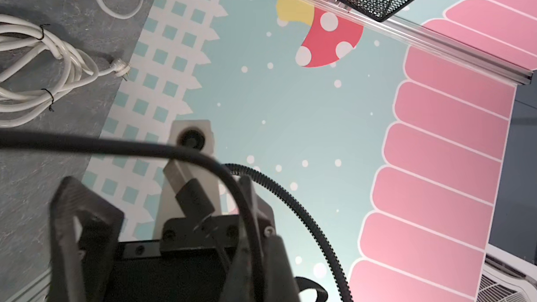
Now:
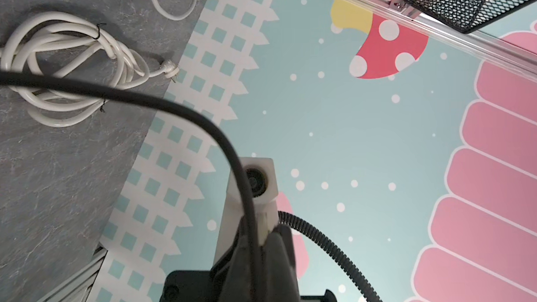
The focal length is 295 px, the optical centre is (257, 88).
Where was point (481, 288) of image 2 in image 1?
[415, 242]
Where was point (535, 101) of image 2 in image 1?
[451, 78]
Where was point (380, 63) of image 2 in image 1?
[323, 52]
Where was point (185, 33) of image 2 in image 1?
[134, 31]
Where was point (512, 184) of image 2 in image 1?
[436, 151]
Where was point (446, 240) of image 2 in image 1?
[385, 204]
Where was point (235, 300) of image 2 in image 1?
on the gripper
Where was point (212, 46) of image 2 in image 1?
[163, 43]
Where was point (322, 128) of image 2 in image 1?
[273, 115]
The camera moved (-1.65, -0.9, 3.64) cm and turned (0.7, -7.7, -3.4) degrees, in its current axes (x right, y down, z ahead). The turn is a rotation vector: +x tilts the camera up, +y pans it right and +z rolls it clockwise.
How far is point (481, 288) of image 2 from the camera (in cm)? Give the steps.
In image 1: (415, 242)
Lens distortion: small, but non-square pixels can throw off triangulation
Depth ≈ 60.1 cm
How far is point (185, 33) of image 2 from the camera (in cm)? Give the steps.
In image 1: (134, 31)
Lens distortion: small
With the camera's turn undone = (134, 31) rotated by (-0.7, 7.7, 3.4) degrees = (182, 31)
Shift in x = 182 − 185 = -3 px, too small to triangulate
Depth ≈ 61.7 cm
